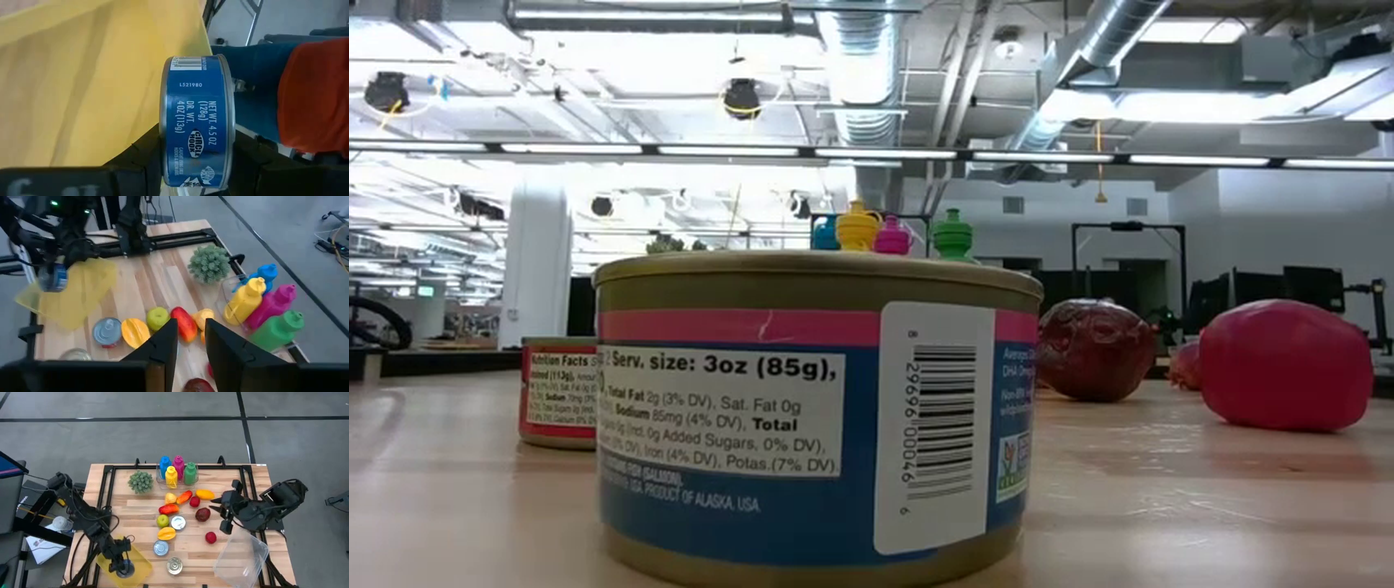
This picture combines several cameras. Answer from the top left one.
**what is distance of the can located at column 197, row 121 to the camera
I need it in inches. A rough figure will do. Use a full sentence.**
The can located at column 197, row 121 lies at roughly 3 inches from the camera.

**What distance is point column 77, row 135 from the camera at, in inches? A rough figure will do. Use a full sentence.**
The camera is separated from point column 77, row 135 by 7 inches.

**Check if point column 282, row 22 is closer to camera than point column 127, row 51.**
Nope

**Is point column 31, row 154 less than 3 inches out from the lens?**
Nope

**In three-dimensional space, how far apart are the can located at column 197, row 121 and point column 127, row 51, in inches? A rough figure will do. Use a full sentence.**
The segment joining the can located at column 197, row 121 and point column 127, row 51 has a length of 6 inches.

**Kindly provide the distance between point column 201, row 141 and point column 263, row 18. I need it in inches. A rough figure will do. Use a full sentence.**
A straight line from point column 201, row 141 to point column 263, row 18 would be 95 inches long.

